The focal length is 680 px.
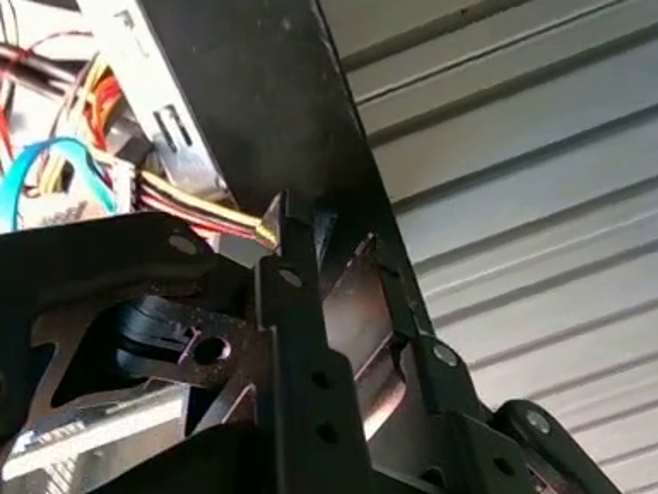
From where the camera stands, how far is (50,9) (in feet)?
0.964

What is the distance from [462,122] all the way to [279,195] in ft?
0.700

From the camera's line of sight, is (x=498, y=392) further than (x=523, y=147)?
Yes

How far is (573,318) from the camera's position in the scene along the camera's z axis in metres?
0.413

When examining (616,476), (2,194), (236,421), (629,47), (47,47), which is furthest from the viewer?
(616,476)

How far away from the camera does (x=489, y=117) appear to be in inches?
13.79

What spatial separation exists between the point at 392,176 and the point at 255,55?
0.212 meters

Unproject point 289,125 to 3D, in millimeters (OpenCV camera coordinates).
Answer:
(-9, -28, 158)

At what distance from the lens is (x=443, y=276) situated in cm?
38.8

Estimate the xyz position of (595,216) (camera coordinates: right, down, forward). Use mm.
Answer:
(146, -16, 383)

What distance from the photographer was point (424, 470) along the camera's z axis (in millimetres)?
99

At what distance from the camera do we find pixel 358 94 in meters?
0.336

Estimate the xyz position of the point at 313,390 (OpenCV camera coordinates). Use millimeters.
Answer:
(-2, 19, 89)

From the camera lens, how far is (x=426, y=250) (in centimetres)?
37.9

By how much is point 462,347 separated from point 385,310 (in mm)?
287

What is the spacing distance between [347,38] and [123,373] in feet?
0.806

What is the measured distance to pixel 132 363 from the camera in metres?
0.112

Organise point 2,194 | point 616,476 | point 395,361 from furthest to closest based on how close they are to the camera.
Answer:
point 616,476 → point 2,194 → point 395,361

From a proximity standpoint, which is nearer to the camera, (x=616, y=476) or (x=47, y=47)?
(x=47, y=47)

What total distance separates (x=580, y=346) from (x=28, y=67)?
0.343 metres

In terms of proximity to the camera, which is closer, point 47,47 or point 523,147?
point 47,47

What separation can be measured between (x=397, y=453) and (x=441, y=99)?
0.260 metres

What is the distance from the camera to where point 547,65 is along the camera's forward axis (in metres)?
0.342
